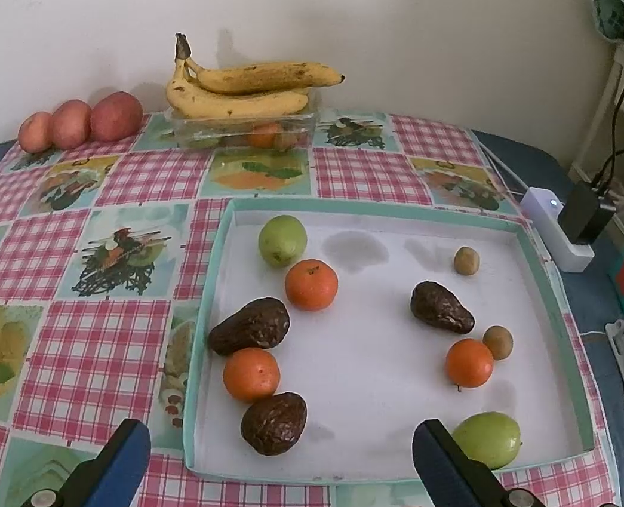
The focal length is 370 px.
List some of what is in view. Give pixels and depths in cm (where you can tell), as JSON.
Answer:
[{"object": "clear plastic box", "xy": [245, 132]}, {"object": "dark avocado", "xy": [251, 326], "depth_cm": 23.0}, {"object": "small brown fruit", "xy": [466, 261], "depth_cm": 30.3}, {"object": "white tray", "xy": [390, 372], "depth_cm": 24.5}, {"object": "green fruit", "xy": [282, 240], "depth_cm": 28.0}]

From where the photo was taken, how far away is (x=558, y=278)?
0.328 meters

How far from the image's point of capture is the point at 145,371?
0.234 meters

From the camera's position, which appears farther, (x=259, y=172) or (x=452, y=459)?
(x=259, y=172)

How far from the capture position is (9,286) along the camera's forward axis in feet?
0.908

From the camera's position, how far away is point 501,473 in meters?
0.196

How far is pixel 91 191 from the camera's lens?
1.220 ft

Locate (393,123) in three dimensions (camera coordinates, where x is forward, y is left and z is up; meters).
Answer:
(0.516, -0.121, 0.197)

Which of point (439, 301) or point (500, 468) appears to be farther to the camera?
point (439, 301)

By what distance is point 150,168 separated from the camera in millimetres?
400

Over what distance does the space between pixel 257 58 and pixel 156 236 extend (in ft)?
1.065

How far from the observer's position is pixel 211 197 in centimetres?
35.9

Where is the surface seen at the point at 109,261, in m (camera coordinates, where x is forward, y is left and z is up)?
(0.305, 0.187, -0.001)

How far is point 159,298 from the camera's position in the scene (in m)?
0.278

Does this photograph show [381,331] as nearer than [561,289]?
Yes

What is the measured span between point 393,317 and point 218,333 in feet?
0.434

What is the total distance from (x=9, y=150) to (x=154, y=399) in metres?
0.594

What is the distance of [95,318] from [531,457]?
1.183 ft
